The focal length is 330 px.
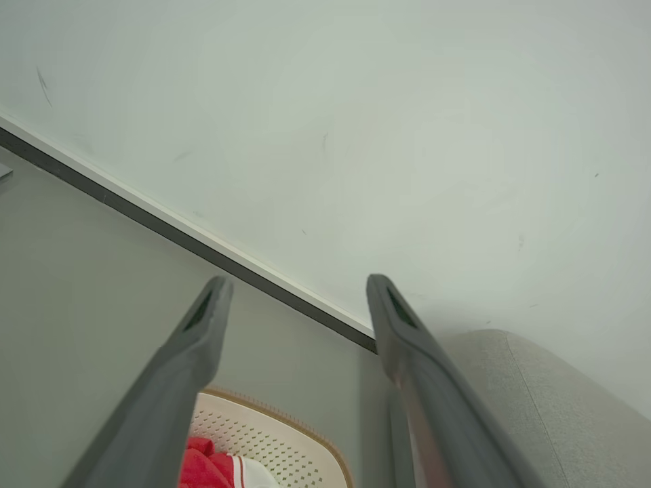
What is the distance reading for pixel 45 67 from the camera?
52.2cm

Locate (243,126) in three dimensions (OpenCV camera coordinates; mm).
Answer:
(-143, -205, 572)

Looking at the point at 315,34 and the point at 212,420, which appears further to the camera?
the point at 315,34

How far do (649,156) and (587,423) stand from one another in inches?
17.31

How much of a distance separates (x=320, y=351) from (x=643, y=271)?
0.679 meters

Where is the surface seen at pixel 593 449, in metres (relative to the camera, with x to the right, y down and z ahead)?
(0.375, 0.288, 0.469)

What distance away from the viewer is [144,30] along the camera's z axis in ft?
1.618

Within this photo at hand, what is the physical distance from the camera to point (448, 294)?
2.501 feet

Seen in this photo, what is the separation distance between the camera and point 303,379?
68.7 centimetres

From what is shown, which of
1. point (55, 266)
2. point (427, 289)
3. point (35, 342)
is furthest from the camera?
point (427, 289)

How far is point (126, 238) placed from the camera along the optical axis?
0.642 meters

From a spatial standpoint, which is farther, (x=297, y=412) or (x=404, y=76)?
(x=297, y=412)

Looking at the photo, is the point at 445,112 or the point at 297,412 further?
the point at 297,412

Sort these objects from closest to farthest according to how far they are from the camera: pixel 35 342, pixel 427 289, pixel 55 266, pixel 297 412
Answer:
1. pixel 35 342
2. pixel 55 266
3. pixel 297 412
4. pixel 427 289

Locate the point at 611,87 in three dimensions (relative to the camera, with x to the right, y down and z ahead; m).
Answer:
(0.421, -0.231, 0.521)

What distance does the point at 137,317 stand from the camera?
54.8cm

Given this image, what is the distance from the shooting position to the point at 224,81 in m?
0.534

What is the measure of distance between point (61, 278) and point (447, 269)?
2.404ft

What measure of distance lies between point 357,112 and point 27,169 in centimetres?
64.5

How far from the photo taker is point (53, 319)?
46.0cm

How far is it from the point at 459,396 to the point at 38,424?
1.734 ft

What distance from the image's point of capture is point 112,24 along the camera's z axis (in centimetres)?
48.8

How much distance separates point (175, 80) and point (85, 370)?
0.479 metres
